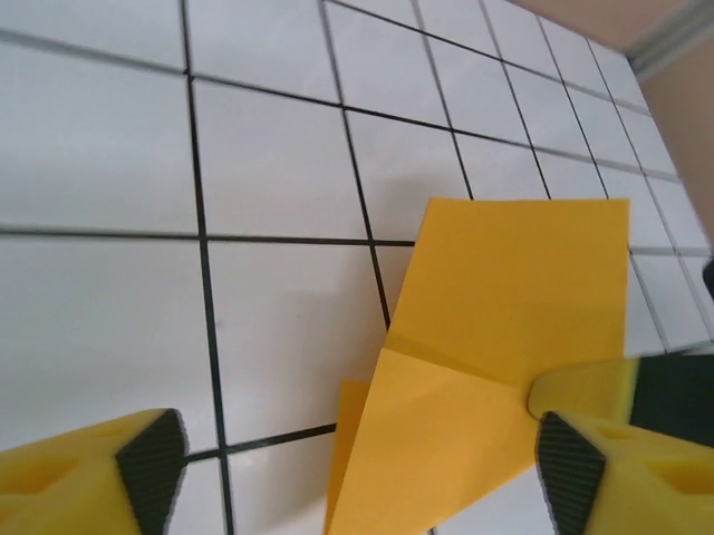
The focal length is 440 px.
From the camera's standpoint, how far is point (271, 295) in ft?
0.739

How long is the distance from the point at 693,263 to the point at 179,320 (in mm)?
542

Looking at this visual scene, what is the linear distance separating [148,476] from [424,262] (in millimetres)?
162

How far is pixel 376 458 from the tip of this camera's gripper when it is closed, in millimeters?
88

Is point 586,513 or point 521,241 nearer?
point 586,513

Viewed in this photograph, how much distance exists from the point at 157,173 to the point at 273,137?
0.073 meters

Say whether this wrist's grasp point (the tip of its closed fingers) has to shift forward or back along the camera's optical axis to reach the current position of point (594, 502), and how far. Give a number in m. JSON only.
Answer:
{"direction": "back", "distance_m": 0.020}

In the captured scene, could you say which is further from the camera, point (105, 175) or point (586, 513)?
point (105, 175)

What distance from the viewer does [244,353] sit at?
20.8cm

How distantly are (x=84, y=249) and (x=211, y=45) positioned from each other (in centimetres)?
14.8

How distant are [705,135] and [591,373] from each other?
2.062ft

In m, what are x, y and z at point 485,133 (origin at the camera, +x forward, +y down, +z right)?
(0.373, -0.116, 0.111)

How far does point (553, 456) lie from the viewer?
0.088 meters

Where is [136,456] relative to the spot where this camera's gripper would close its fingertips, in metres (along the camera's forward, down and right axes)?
(-0.017, -0.002, -0.040)

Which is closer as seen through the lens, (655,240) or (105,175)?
(105,175)

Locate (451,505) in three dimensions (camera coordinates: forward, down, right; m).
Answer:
(0.169, 0.091, 0.037)

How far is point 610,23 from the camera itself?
0.590 m

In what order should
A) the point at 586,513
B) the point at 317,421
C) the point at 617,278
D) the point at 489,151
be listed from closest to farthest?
the point at 586,513, the point at 617,278, the point at 317,421, the point at 489,151

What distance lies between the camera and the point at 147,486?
0.080m

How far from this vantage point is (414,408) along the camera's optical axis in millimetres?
177

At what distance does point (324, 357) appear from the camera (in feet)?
0.748

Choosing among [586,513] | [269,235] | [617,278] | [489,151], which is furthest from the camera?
[489,151]

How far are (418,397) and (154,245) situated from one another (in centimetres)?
13.7

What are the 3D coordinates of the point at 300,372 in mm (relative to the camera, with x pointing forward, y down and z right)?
(219, 51, -27)

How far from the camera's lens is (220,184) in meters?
0.233

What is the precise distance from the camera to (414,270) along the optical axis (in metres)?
0.219

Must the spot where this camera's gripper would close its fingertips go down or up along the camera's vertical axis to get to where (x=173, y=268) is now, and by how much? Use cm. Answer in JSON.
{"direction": "up", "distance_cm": 3.5}
